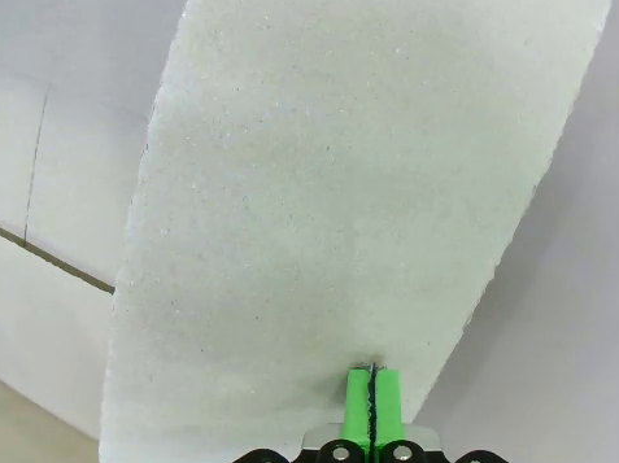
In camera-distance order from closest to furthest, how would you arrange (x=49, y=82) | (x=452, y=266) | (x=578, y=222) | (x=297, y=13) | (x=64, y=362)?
1. (x=297, y=13)
2. (x=452, y=266)
3. (x=578, y=222)
4. (x=49, y=82)
5. (x=64, y=362)

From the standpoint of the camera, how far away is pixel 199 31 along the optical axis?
0.100m

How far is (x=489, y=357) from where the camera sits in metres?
0.207

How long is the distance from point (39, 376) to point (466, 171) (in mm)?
293

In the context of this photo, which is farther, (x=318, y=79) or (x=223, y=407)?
(x=223, y=407)

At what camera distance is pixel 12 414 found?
264mm

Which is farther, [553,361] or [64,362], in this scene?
[64,362]

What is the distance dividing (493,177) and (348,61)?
47mm

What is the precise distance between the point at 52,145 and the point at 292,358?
18.2 centimetres

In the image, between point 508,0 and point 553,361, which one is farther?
point 553,361

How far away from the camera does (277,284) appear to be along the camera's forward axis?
12.2 centimetres

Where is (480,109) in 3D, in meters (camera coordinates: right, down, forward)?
(0.043, -0.032, 0.112)

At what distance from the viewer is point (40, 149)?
22.5cm

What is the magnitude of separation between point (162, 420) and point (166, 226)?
0.063 m

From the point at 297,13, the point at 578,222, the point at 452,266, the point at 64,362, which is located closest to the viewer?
the point at 297,13

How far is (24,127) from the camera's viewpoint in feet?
0.736

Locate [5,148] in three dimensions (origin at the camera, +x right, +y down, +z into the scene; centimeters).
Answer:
(-17.6, -5.1, 23.0)

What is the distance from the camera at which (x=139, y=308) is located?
12.1 cm

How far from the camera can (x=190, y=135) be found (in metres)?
0.108

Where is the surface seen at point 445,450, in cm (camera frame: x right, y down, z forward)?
(7.2, 11.7, 22.5)

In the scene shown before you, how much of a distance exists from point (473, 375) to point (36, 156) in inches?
10.05

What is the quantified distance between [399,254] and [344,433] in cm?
4.8

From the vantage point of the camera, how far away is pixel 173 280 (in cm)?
12.0
